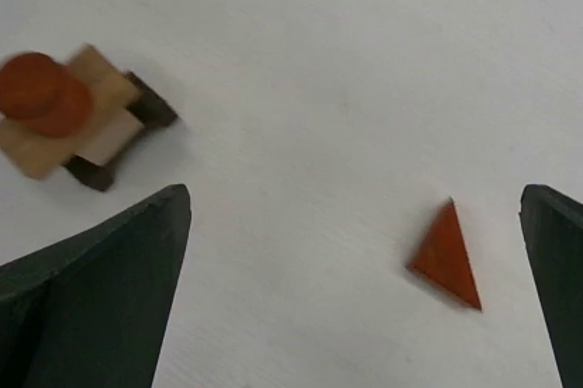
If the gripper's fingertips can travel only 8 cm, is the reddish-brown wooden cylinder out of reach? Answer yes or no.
Yes
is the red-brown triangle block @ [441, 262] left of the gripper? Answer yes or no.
No
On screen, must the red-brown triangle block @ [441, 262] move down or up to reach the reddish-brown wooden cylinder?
up
